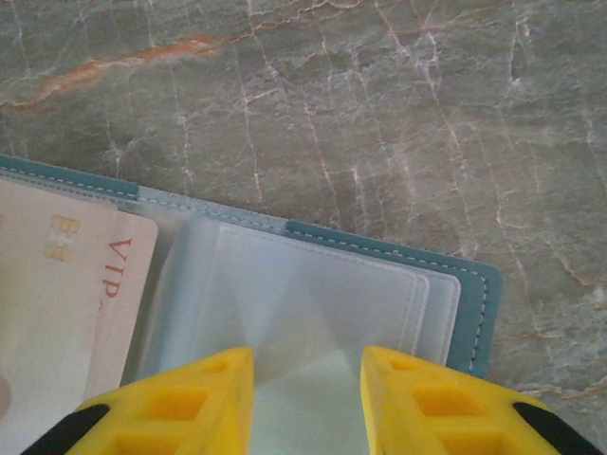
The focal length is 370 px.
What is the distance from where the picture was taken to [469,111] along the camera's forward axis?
98 millimetres

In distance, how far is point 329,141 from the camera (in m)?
0.101

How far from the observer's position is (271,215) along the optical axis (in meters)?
0.101

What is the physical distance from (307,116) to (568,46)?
7.0 cm

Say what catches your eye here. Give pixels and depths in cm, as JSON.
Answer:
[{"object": "pink credit card", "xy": [57, 303], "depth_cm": 9.7}]

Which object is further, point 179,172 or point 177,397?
point 179,172

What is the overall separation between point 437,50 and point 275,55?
4.4cm

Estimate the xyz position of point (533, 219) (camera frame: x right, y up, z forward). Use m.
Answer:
(0.060, 0.001, 0.097)

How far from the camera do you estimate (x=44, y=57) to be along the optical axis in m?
0.107

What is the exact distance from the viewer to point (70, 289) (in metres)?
0.097

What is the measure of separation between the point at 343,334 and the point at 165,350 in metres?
0.049

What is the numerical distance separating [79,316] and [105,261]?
0.053ft

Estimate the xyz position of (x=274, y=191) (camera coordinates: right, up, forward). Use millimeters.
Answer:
(-9, 9, 102)

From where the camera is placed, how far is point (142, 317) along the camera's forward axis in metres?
0.102

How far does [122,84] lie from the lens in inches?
4.14

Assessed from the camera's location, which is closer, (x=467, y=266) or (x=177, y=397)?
(x=177, y=397)

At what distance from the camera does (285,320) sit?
0.319 ft
